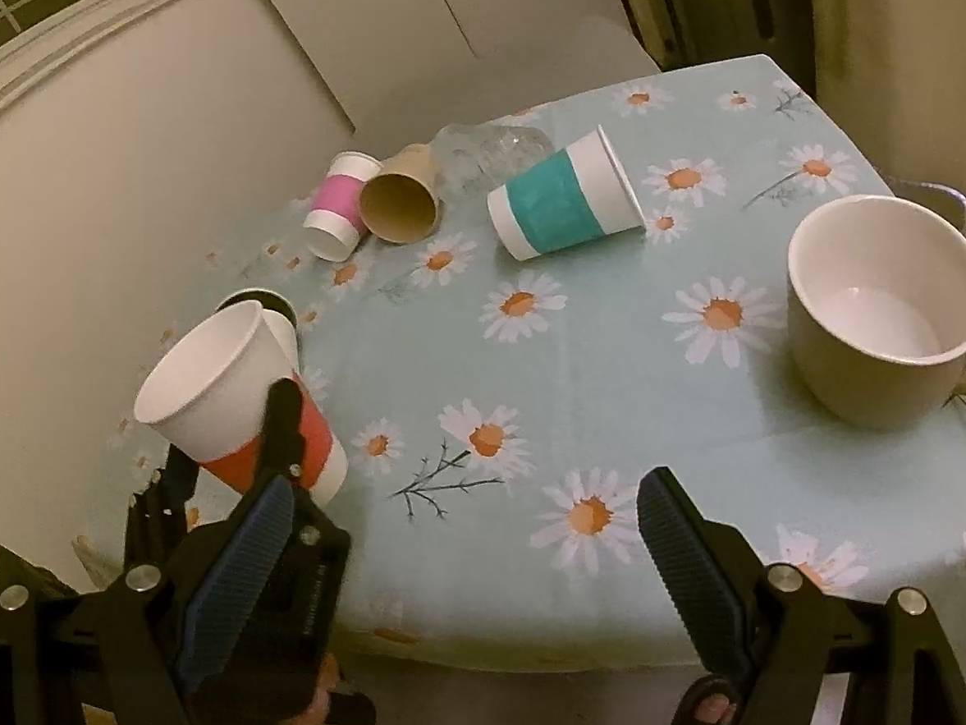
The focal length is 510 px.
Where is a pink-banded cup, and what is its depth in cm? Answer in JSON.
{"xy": [341, 203], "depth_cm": 44.5}
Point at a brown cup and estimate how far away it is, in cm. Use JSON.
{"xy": [402, 203], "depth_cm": 43.8}
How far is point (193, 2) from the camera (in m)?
1.01
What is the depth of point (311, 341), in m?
0.41
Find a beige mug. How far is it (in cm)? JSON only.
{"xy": [886, 309], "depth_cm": 18.6}
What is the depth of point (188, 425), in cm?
17.6
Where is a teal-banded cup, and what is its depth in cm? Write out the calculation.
Pixel: (562, 207)
Endpoints: (539, 161), (582, 244)
Span in the image = √((582 - 539)² + (244 - 161)²) = 93 px
True span ≈ 6.0 cm
Distance = focal length · true span / span in the image = 510 · 6.0 / 93 = 32.9 cm
